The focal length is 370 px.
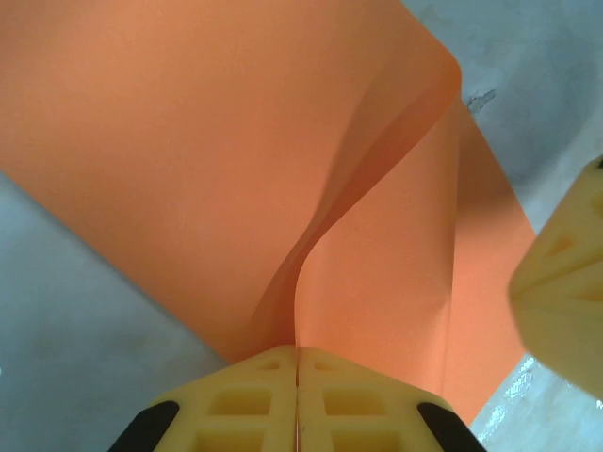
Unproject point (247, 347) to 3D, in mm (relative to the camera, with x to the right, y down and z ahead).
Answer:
(-12, 29, 90)

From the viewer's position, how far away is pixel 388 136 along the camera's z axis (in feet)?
0.327

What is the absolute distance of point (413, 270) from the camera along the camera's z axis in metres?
0.108

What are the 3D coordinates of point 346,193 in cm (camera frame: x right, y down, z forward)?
(1.3, -0.9, 9.7)

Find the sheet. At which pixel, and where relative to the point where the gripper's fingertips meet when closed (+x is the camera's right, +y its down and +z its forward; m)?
(188, 141), offset (-0.024, -0.053, -0.014)

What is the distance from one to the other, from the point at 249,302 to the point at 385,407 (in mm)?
39

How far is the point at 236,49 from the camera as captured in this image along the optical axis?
0.268 ft

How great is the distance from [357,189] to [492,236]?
0.054 metres

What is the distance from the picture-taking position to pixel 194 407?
62 mm

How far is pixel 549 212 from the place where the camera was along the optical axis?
0.129m

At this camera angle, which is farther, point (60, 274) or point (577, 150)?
point (577, 150)

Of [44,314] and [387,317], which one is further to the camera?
[387,317]

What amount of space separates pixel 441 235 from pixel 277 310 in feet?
0.179

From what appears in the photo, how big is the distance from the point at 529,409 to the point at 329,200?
116mm

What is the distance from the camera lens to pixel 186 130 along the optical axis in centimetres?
8.0

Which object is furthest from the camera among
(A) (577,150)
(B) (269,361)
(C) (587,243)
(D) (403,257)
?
(A) (577,150)

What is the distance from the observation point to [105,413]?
0.264 feet

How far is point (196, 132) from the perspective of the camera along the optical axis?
8.0 cm
